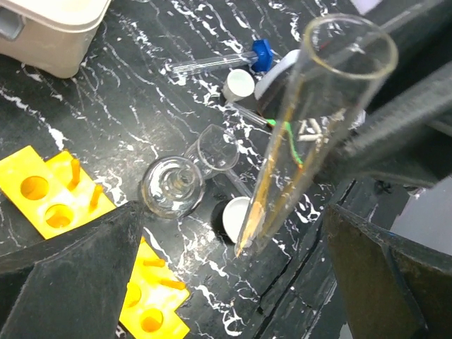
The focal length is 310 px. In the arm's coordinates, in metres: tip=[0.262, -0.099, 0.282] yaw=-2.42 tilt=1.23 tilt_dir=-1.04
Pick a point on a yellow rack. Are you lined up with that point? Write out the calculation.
Yellow rack: at (49, 198)
Spot straight below the gripper: (231, 208)
Gap right in the image ≈ -0.090 m
Gap up in the image ≈ 0.030 m
Image right, in the arm's axes = (cos(yaw), sin(yaw)) = (cos(-2.42), sin(-2.42)) = (-0.751, -0.661)
Image up, in the arm's axes = (-sin(yaw), cos(yaw)) = (0.661, -0.751)
Move = gap right × image right + gap up × image up = -0.090 × (-0.751, -0.661) + 0.030 × (0.661, -0.751) = (0.087, 0.037) m
New position = tip + move = (0.262, -0.099) + (0.087, 0.037) = (0.349, -0.062) m
Length of the move = √(0.087² + 0.037²) = 0.095 m
Lined up (within 0.02 m)? 0.095 ≥ 0.02, so no
